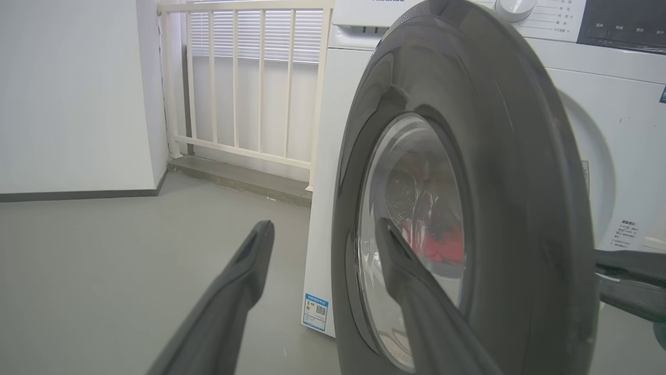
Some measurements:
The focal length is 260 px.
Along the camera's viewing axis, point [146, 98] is 1.360 metres out.
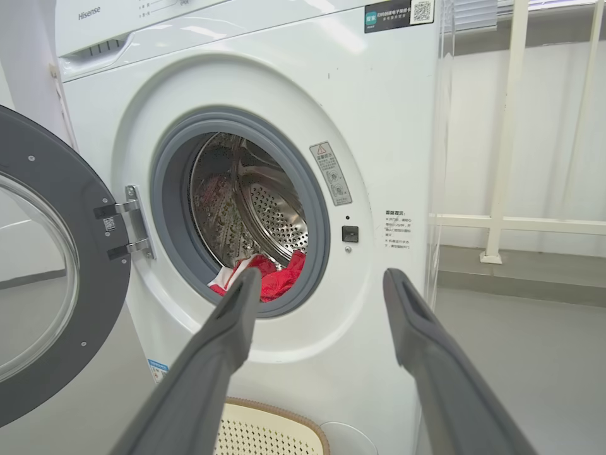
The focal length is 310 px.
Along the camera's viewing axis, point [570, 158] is 1.085 metres out.
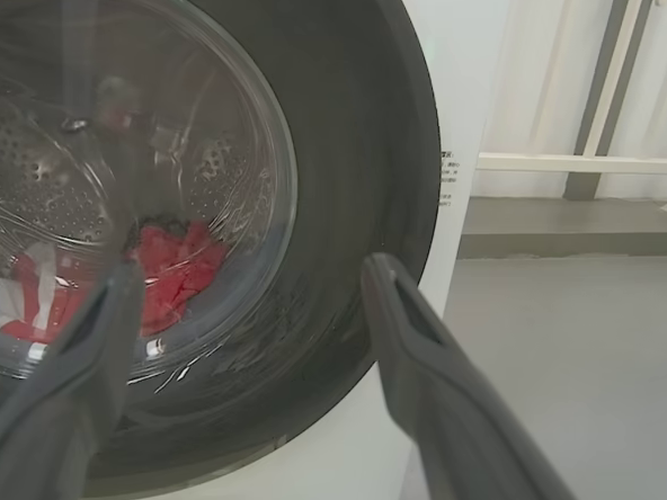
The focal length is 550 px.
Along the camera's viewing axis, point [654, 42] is 1.634 metres out.
